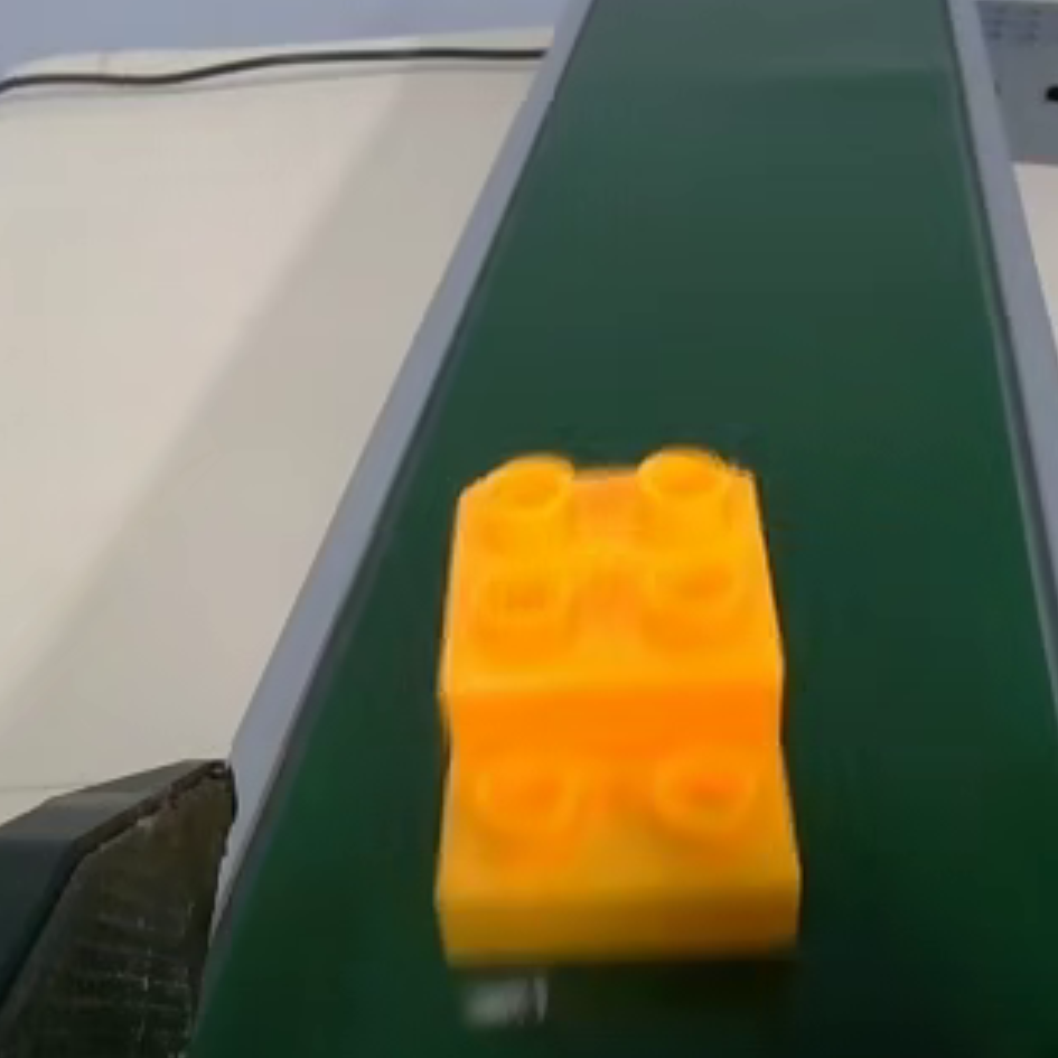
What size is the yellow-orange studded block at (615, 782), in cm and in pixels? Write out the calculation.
Actual span ≈ 4.6 cm
Edge pixels: (605, 467), (621, 957)
Span in the image = √((621 - 605)² + (957 - 467)²) = 490 px
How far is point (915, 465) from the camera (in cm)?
16.8
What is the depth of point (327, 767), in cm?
13.7
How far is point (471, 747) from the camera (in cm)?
11.6
